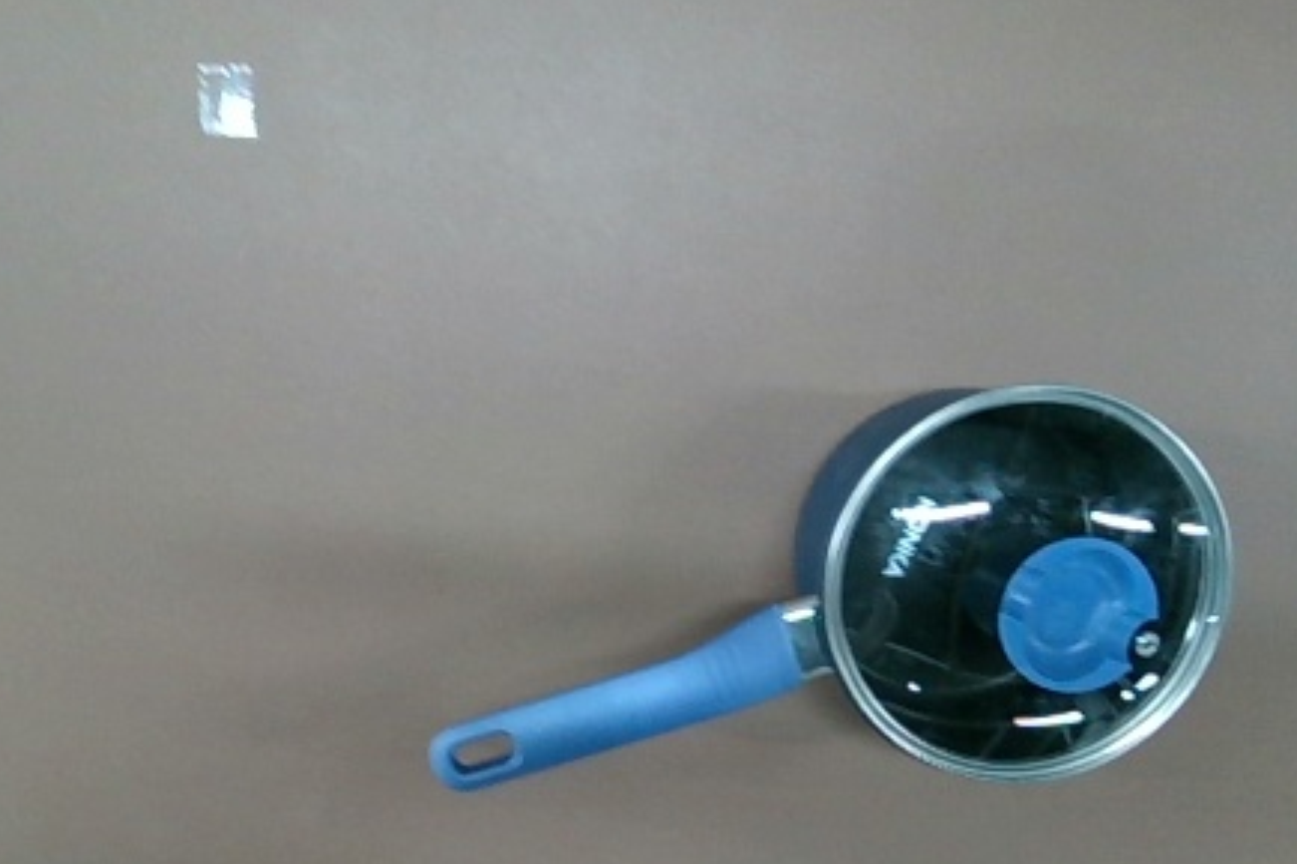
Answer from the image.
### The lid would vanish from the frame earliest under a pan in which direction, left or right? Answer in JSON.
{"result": "left"}

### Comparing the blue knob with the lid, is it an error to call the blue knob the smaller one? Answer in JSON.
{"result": "no"}

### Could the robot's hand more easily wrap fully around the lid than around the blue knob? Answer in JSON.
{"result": "no"}

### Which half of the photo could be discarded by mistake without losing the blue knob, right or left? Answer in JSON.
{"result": "left"}

